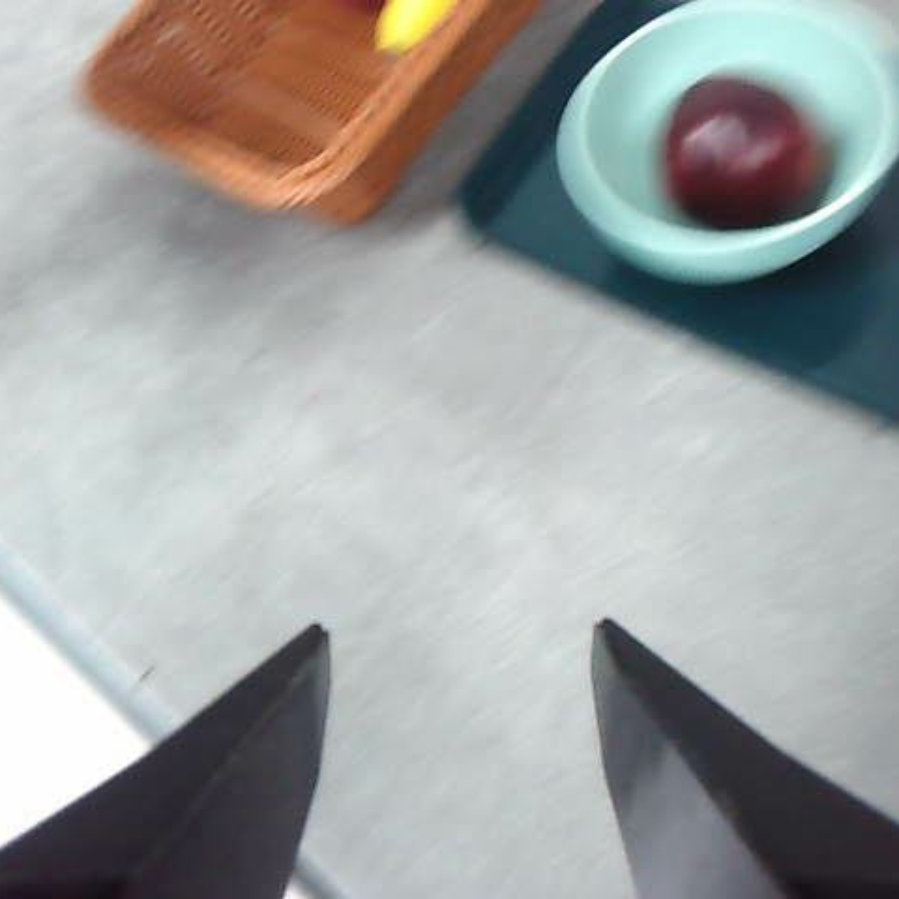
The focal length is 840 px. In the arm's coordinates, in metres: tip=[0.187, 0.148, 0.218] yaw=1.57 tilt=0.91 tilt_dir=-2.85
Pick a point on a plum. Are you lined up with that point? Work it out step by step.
Plum: at (742, 152)
Where the gripper would land, going straight down: (650, 793)
Error right in the image ≈ 0.062 m
Error up in the image ≈ 0.213 m
Image right, in the arm's axes = (cos(yaw), sin(yaw)) = (cos(1.57), sin(1.57)) = (0.001, 1.000)
Image up, in the arm's axes = (-sin(yaw), cos(yaw)) = (-1.000, 0.001)
Move = error right × image right + error up × image up = 0.062 × (0.001, 1.000) + 0.213 × (-1.000, 0.001) = (-0.213, 0.062) m
Goal = tip + move = (0.187, 0.148) + (-0.213, 0.062) = (-0.026, 0.210) m
Length of the move = √((-0.213)² + 0.062²) = 0.222 m
Lined up (within 0.02 m)? 0.222 ≥ 0.02, so no
